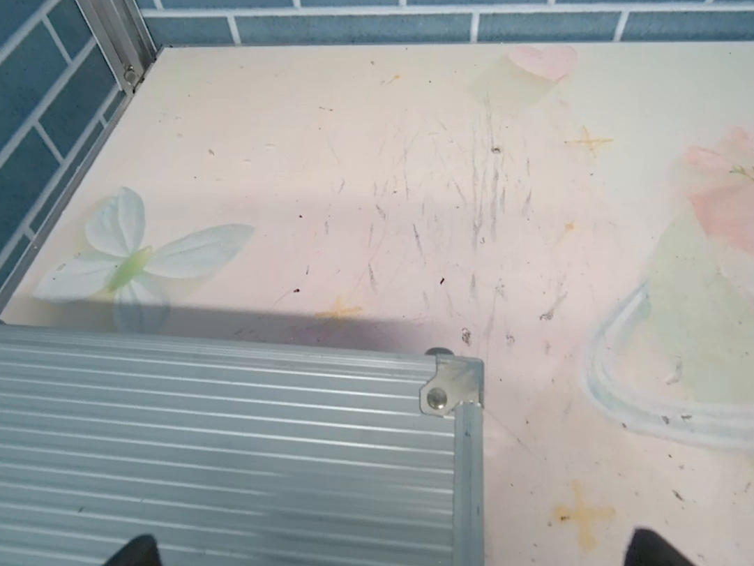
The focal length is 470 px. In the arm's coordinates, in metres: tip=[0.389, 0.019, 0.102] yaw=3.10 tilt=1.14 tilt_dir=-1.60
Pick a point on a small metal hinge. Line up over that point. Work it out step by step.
Small metal hinge: pixel (451, 389)
Where the gripper would land: (403, 547)
Gap right in the picture ~ 0.015 m
Gap up in the picture ~ 0.041 m
Picture right, in the arm's axes = (cos(yaw), sin(yaw)) = (cos(3.10), sin(3.10)) = (-0.999, 0.042)
Picture up, in the arm's axes = (-sin(yaw), cos(yaw)) = (-0.042, -0.999)
Move = gap right * picture right + gap up * picture up = 0.015 * (-0.999, 0.042) + 0.041 * (-0.042, -0.999) = (-0.017, -0.040) m
Goal = tip + move = (0.389, 0.019) + (-0.017, -0.040) = (0.372, -0.021) m
Length of the move = sqrt((-0.017)**2 + (-0.040)**2) = 0.043 m
Lined up before moving (within 0.02 m)? 0.043 >= 0.02, so no
